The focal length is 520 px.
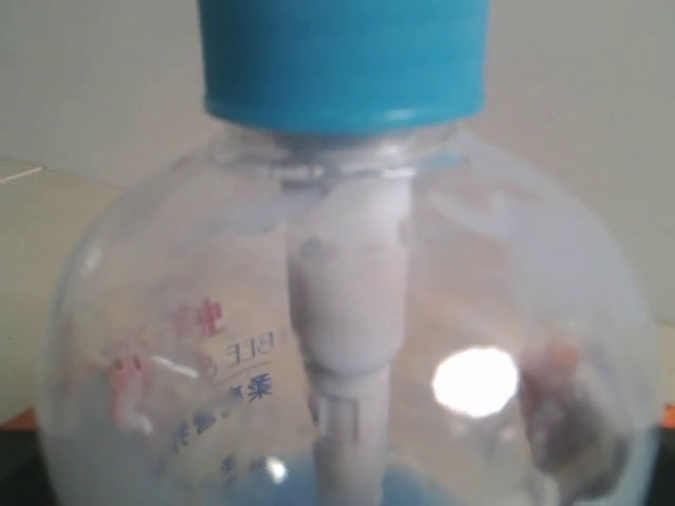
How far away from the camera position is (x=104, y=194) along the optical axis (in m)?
0.644

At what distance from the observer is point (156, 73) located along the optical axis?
520 mm

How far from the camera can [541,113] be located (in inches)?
13.37

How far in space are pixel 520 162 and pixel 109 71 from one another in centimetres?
44.0

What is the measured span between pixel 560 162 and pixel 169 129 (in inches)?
15.16

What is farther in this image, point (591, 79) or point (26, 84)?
point (26, 84)

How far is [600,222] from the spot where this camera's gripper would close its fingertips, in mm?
291

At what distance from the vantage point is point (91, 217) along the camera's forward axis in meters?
0.584

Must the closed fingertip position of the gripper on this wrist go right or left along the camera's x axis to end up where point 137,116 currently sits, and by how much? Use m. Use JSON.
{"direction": "left", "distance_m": 0.216}

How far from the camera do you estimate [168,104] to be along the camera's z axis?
0.531 metres

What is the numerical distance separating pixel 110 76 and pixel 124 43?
53 mm

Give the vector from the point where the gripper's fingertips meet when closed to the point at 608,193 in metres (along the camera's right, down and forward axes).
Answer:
(0.174, -0.059, 0.217)

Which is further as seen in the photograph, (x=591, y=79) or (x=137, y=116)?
(x=137, y=116)

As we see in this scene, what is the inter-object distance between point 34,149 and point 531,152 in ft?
2.206

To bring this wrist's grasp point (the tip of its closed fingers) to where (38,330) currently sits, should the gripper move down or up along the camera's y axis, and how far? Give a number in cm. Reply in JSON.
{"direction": "down", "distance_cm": 4.0}

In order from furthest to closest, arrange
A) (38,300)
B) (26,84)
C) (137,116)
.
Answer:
1. (26,84)
2. (137,116)
3. (38,300)

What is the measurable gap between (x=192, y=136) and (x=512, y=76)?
32.3 cm

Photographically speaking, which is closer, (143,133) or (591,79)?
(591,79)

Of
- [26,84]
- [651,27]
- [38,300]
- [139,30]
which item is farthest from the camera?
[26,84]

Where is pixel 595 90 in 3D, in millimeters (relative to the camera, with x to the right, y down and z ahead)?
(157, -86, 316)

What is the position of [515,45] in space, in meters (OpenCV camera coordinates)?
(0.114, -0.118, 0.331)

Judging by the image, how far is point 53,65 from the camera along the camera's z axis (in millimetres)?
617

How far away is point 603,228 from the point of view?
349 mm

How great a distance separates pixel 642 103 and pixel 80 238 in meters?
0.486

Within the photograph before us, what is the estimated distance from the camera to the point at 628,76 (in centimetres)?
30.3

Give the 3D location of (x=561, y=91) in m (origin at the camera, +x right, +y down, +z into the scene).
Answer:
(0.141, -0.088, 0.327)

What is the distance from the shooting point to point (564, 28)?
311mm
